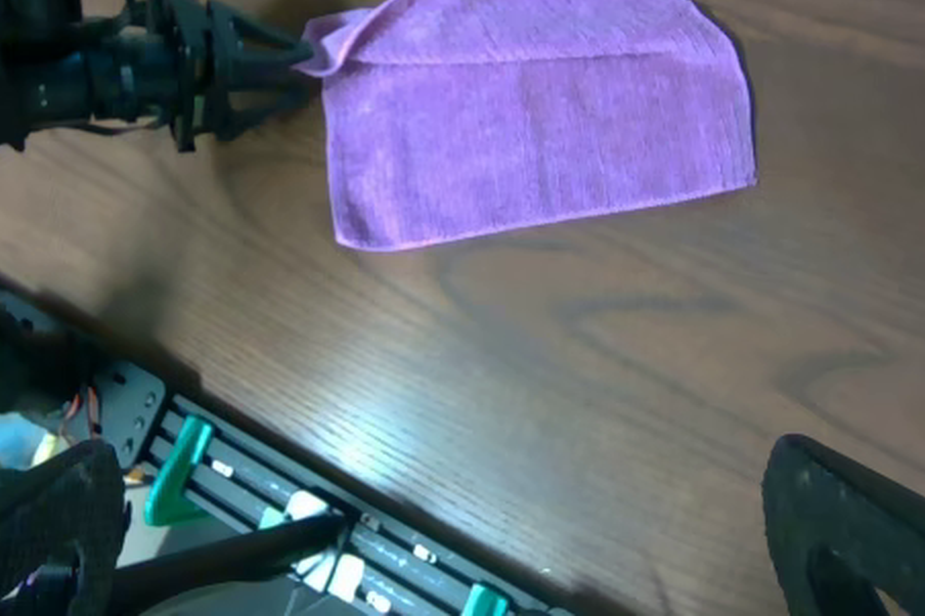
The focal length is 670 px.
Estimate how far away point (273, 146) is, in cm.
54.6
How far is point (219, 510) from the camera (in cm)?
46.2
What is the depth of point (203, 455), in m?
0.476
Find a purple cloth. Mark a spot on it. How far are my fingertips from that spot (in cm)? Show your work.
Where the fingertips would meet: pixel (432, 488), depth ≈ 9.5 cm
Purple cloth: pixel (537, 93), depth ≈ 48.0 cm
Forward = object depth − fingertip depth = 48.0 − 9.5 = 38.5 cm
Right of the fingertips ≈ 7.5 cm
Down from the fingertips ≈ -14.5 cm
Total distance = √(forward² + right² + down²) = √(38.5² + 7.5² + (-14.5)²) = 41.8 cm
